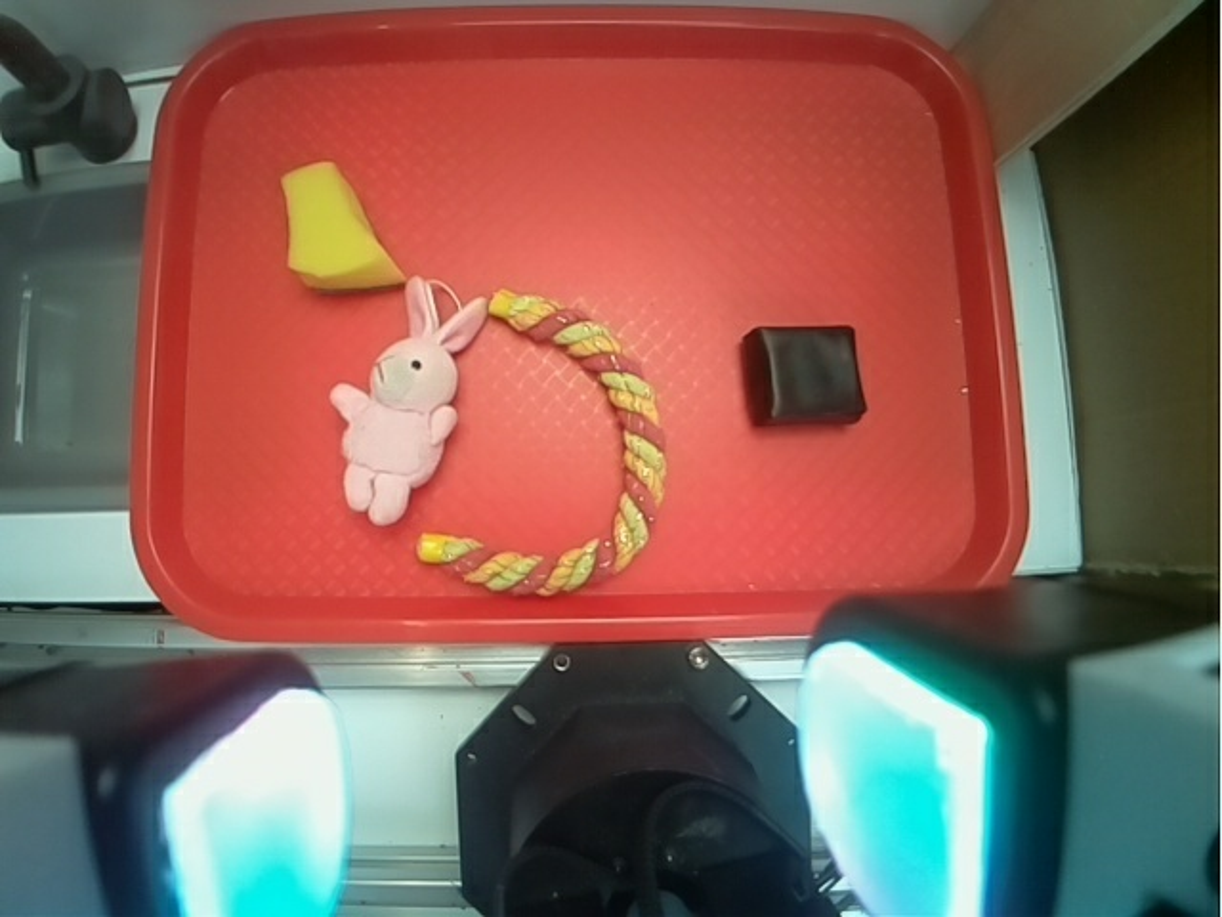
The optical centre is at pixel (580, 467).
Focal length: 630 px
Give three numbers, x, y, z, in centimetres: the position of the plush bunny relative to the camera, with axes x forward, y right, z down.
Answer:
(25.9, -7.5, -2.5)
